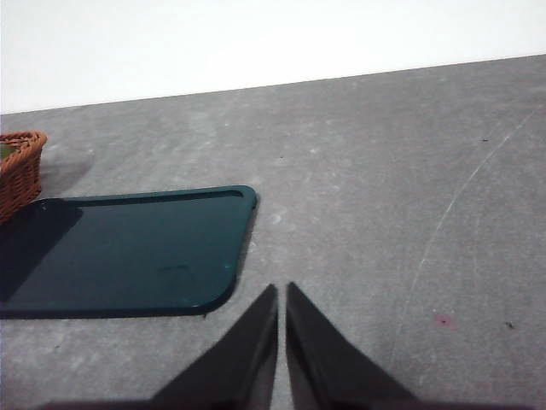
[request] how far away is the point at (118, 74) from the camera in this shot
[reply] about 0.731 m
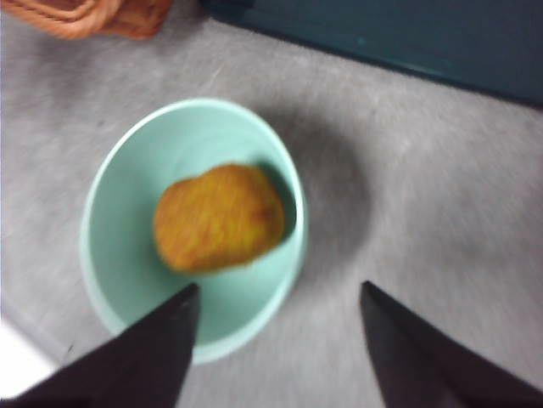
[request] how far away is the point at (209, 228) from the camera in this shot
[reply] about 0.184 m
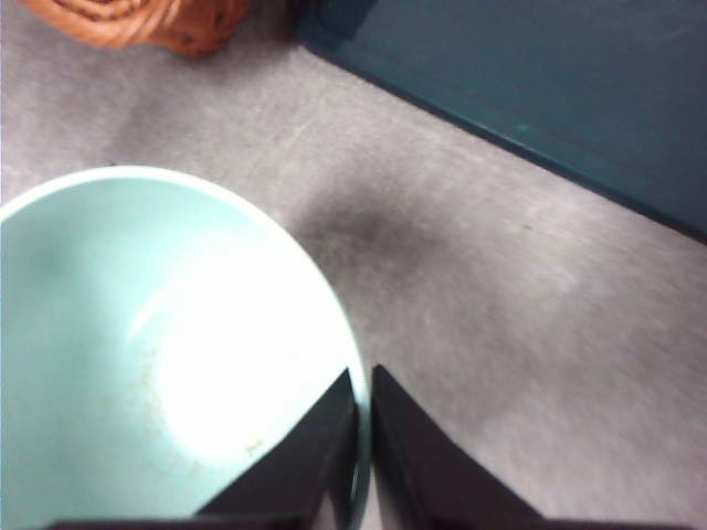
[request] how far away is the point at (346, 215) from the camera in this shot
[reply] about 0.216 m
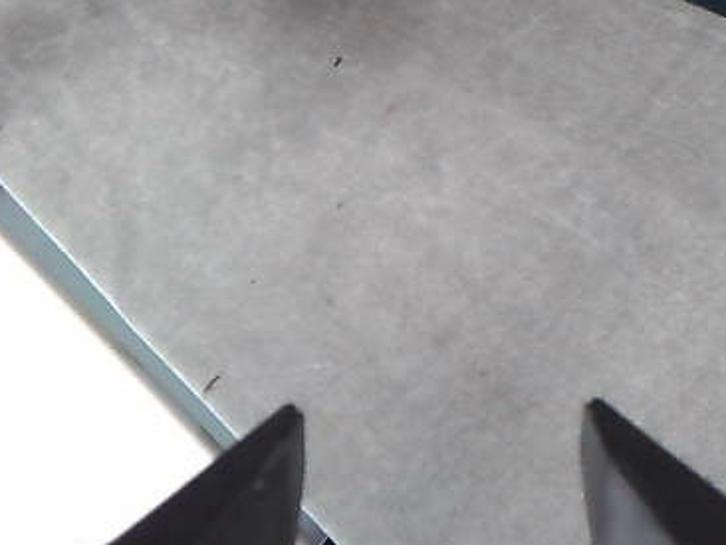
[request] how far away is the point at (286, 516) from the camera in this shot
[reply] about 0.113 m
